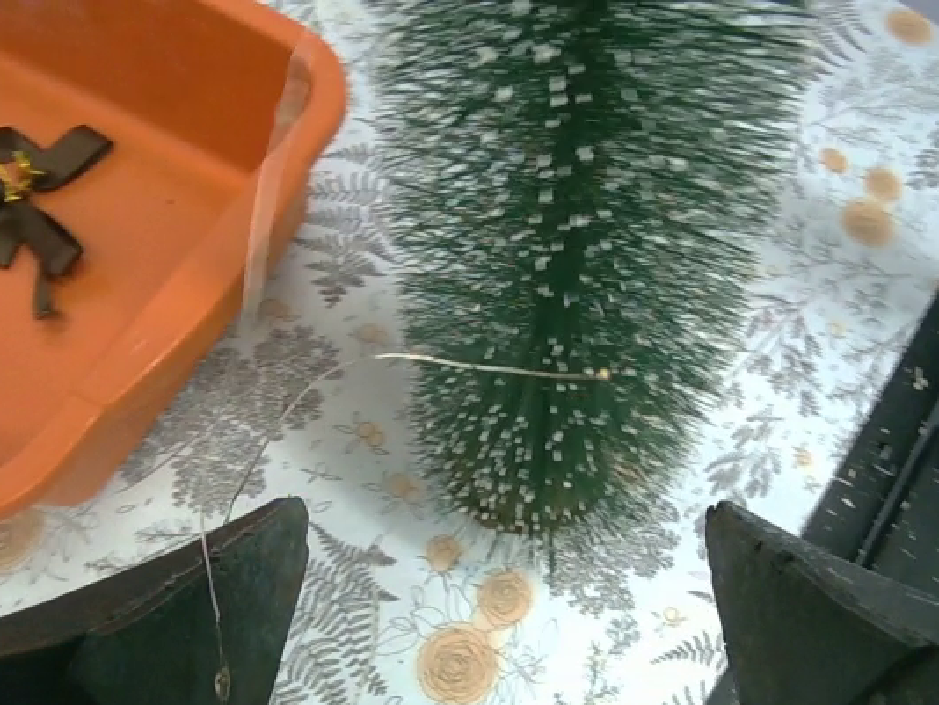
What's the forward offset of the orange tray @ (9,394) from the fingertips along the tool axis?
16 cm
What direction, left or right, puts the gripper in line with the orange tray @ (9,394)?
left
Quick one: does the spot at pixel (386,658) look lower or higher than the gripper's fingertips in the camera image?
lower
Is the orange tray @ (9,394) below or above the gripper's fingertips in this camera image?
above
